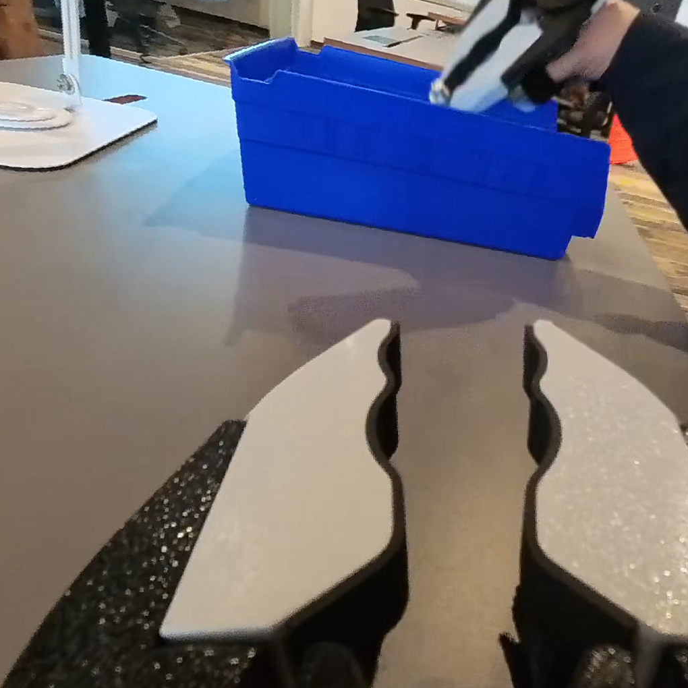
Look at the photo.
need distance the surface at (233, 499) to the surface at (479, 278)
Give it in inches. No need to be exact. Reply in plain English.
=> The distance separating the surface at (233, 499) and the surface at (479, 278) is roughly 14 in.
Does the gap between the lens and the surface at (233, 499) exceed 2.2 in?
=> yes
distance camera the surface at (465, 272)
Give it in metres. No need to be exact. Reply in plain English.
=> In camera coordinates, the surface at (465, 272) has a depth of 0.41 m.
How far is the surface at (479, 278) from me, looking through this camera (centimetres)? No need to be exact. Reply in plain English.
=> From where the picture was taken, the surface at (479, 278) is about 40 cm away.
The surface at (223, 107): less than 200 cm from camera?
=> yes
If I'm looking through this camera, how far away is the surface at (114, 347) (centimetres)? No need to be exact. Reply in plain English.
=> The estimated depth of the surface at (114, 347) from the camera is 29 cm.
